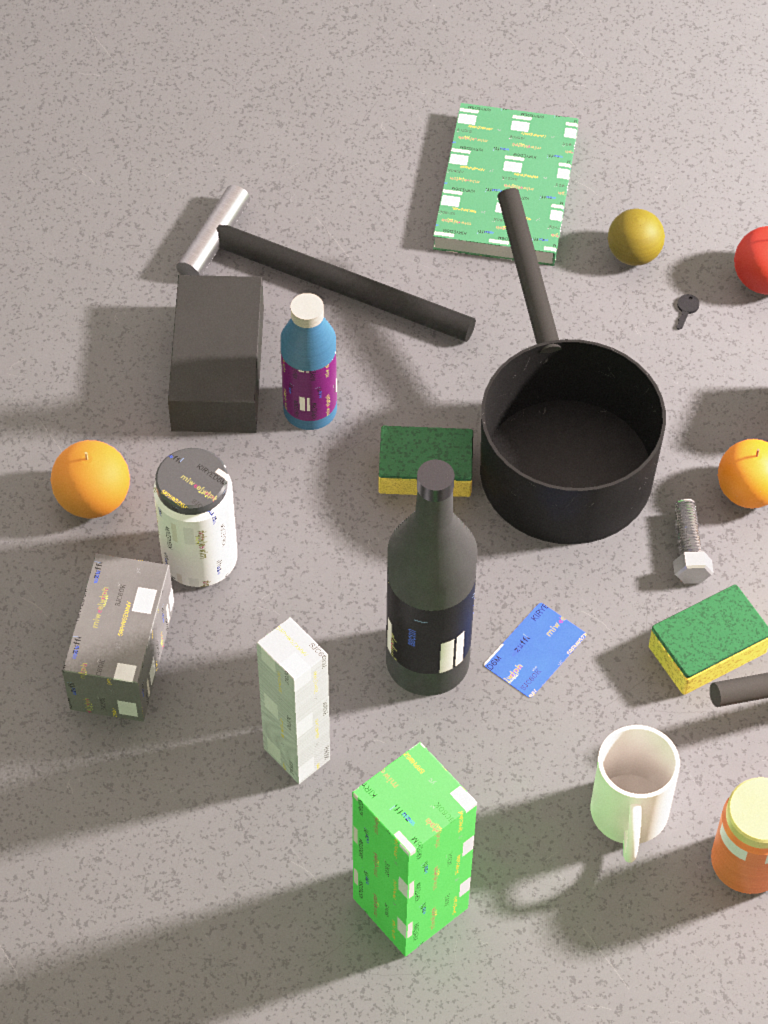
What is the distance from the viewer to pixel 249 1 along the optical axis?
8.989 ft

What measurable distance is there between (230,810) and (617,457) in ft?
1.69

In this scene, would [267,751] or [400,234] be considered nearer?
[267,751]

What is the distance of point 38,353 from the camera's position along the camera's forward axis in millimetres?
2484

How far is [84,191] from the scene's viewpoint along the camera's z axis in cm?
259.5

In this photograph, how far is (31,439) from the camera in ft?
7.97

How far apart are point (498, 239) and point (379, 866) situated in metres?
0.75

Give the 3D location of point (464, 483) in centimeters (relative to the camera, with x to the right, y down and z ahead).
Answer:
(7.5, -2.7, 237.5)

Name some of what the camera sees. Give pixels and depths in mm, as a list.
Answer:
- pot [566,422]: 2439 mm
- sponge [419,449]: 2385 mm

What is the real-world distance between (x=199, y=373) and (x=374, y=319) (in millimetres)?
202

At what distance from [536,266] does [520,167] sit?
0.703ft

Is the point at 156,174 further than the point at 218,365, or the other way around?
the point at 156,174

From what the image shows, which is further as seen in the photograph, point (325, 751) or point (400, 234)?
point (400, 234)

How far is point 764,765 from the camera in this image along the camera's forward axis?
2245mm

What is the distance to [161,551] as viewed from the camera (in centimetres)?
232.8

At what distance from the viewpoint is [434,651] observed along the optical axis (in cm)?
221.3

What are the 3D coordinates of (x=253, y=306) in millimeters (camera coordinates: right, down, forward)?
(-126, -198, 2452)

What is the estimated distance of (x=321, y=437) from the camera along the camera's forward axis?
243.2cm
